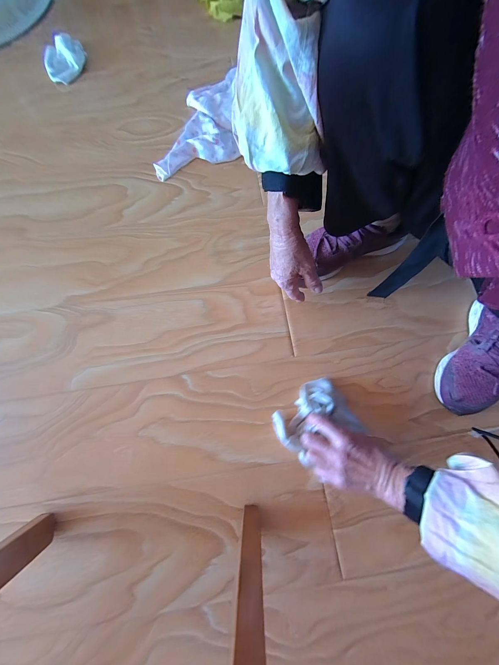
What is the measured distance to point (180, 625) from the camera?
0.345m

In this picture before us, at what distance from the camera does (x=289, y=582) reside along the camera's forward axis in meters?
0.356

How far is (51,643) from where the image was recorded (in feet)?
1.127

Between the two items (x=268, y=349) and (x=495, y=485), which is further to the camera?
(x=268, y=349)

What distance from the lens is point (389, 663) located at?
33.2 centimetres

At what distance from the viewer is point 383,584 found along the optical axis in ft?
1.163

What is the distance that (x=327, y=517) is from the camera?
0.374 metres

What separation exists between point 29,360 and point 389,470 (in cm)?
61.3

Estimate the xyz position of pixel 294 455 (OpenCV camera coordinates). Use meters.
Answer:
(0.074, 0.203, 0.396)

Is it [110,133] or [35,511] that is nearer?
[35,511]

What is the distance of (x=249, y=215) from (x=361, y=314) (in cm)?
31.8

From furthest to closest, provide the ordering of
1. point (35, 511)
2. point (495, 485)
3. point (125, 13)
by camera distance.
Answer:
1. point (125, 13)
2. point (35, 511)
3. point (495, 485)

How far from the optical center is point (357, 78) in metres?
0.173

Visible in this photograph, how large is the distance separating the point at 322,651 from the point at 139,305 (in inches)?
23.81

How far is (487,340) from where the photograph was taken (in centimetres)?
37.3

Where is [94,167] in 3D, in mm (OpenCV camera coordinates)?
(-365, -391, 561)

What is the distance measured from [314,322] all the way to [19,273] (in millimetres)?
601

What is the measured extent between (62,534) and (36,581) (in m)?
0.062

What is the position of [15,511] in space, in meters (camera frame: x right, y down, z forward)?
(-0.369, 0.283, 0.381)

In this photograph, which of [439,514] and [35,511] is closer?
[439,514]

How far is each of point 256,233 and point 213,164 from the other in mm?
211

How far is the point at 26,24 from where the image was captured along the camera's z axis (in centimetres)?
71.1

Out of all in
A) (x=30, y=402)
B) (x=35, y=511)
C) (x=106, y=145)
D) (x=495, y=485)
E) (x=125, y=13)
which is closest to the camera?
(x=495, y=485)
